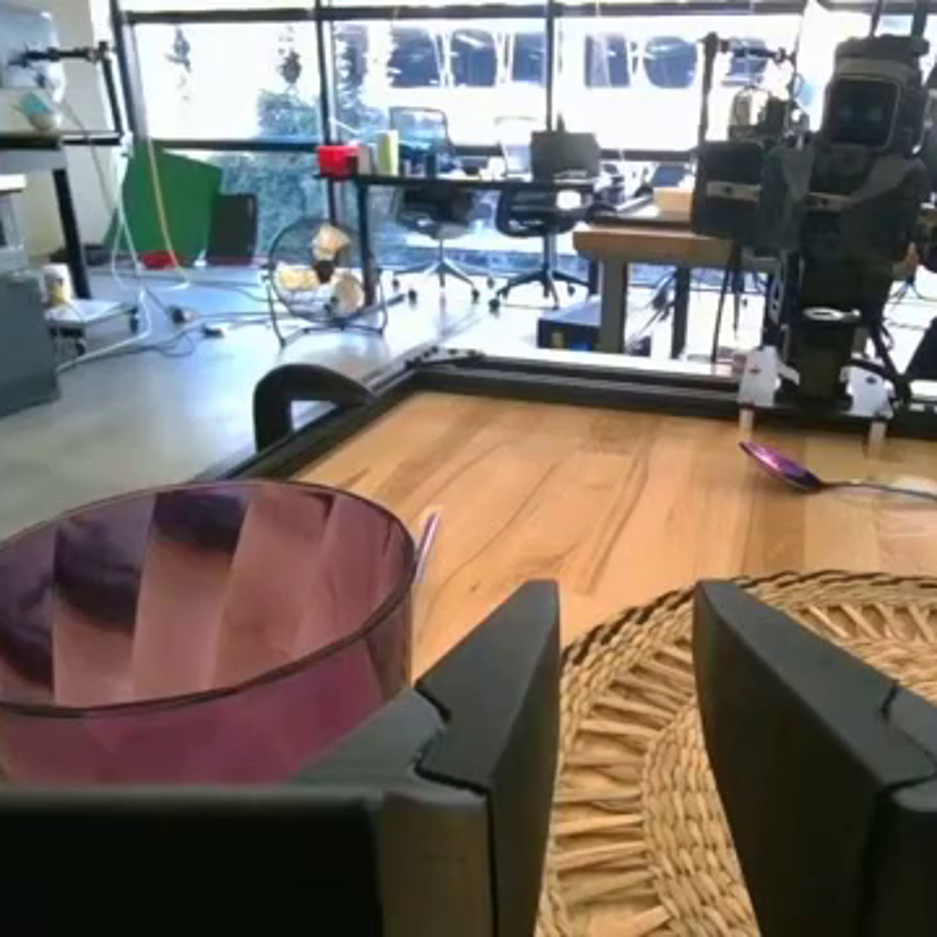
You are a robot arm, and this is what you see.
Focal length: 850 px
distance from fingertips to the translucent purple plastic cup ... 14 cm
